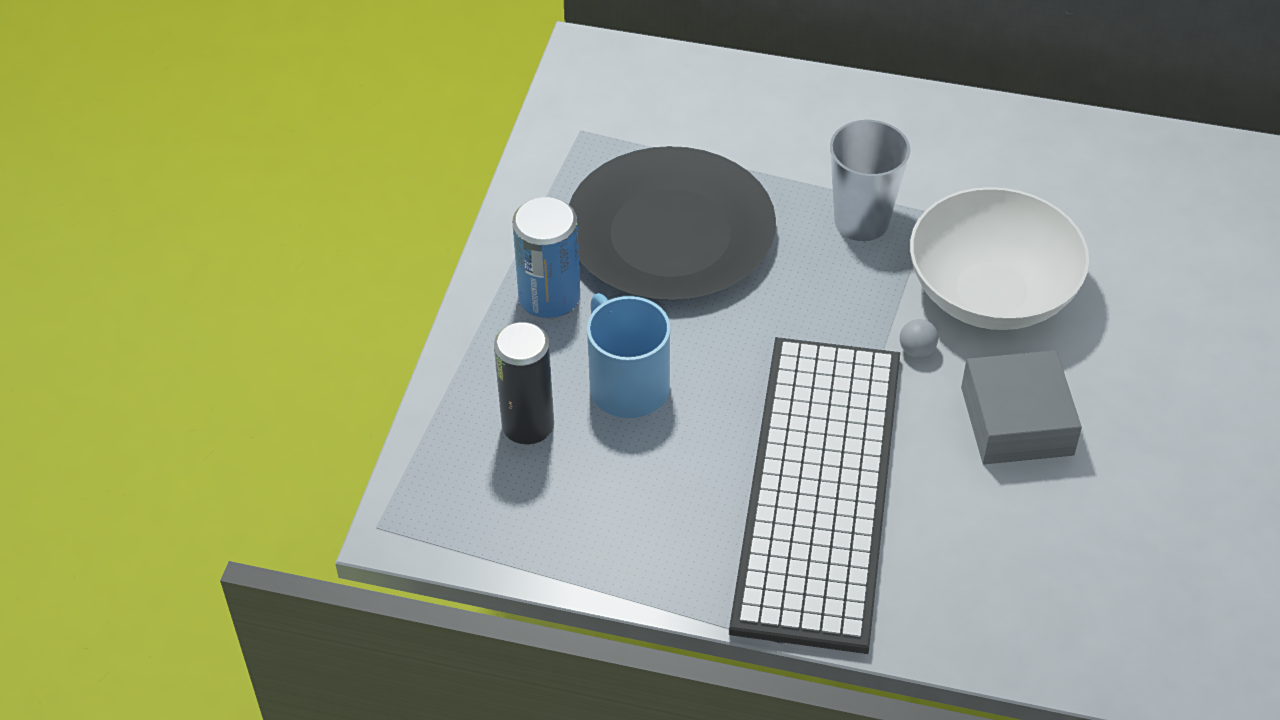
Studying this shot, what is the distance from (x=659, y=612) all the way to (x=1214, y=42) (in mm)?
964

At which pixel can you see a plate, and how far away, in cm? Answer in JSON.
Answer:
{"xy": [672, 222], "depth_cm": 217.5}

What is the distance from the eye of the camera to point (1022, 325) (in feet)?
6.653

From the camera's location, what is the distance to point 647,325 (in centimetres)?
201.1

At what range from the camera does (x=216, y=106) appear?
3.442 m

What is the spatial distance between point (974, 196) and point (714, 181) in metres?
0.287

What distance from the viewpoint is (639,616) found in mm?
1860

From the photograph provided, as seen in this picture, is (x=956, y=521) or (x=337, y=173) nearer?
(x=956, y=521)

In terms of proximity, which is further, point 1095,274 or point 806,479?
point 1095,274

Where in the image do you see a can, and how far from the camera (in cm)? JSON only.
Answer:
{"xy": [546, 257], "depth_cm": 201.5}

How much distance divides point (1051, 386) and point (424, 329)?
136.8 centimetres

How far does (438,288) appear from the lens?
3.170m

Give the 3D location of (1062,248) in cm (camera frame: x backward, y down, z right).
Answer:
(-210.7, -11.8, 44.8)

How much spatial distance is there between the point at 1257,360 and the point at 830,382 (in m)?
0.447

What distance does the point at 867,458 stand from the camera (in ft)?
6.407

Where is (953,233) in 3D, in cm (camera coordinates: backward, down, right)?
(-213.6, -13.6, 33.7)

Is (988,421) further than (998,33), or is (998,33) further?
(998,33)

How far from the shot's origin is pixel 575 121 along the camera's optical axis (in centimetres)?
228.5

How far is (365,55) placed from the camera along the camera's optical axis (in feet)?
11.556
